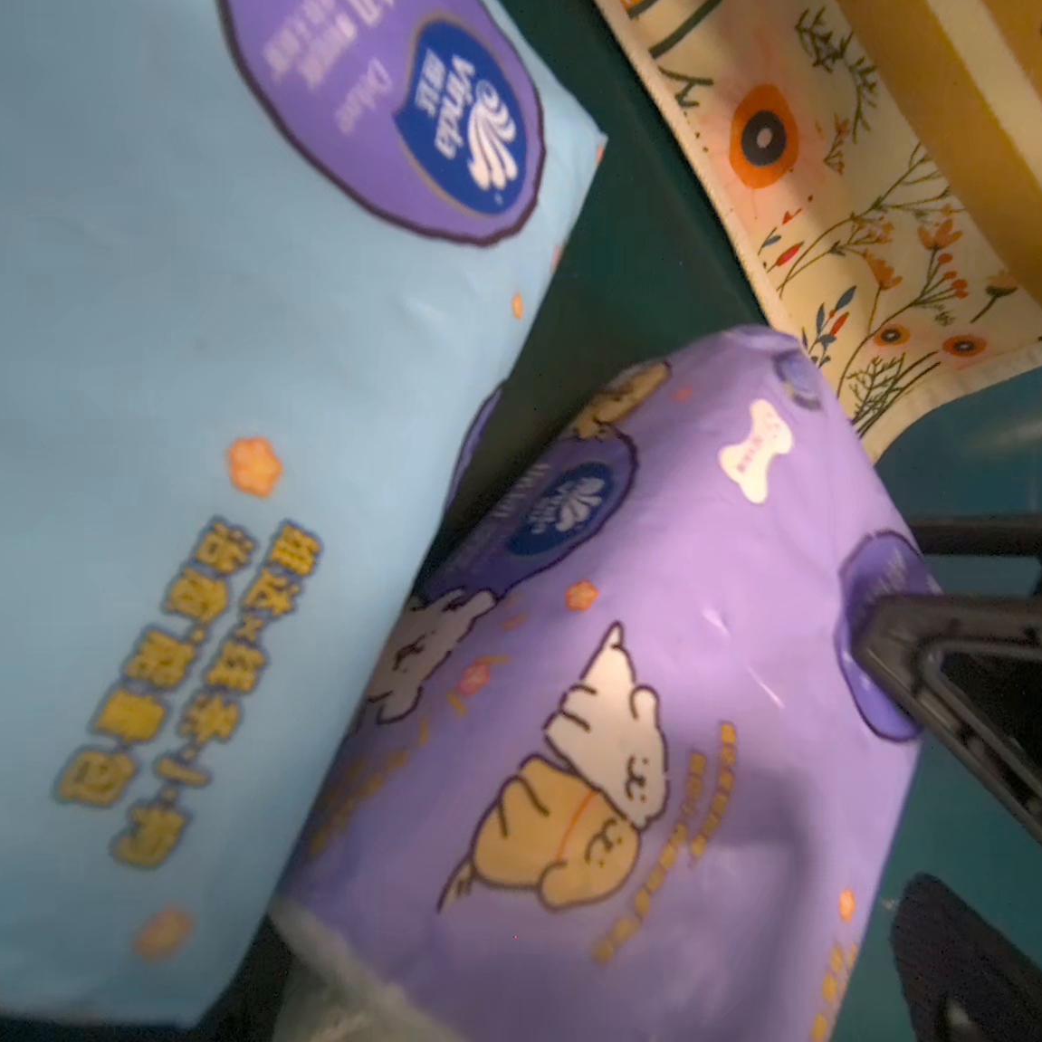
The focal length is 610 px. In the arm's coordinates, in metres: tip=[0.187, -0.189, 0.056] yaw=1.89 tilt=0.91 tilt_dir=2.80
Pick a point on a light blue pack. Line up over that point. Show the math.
Light blue pack: pixel (156, 221)
Spot straight below the gripper: (599, 865)
Gap right in the image ≈ -0.066 m
Gap up in the image ≈ 0.069 m
Image right, in the arm's axes = (cos(yaw), sin(yaw)) = (cos(1.89), sin(1.89)) = (-0.314, 0.949)
Image up, in the arm's axes = (-sin(yaw), cos(yaw)) = (-0.949, -0.314)
Move = gap right × image right + gap up × image up = -0.066 × (-0.314, 0.949) + 0.069 × (-0.949, -0.314) = (-0.045, -0.084) m
Target = tip + move = (0.187, -0.189) + (-0.045, -0.084) = (0.142, -0.273) m
Length of the move = √((-0.045)² + (-0.084)²) = 0.095 m
Lined up to begin with (within 0.02 m)? 0.095 ≥ 0.02, so no
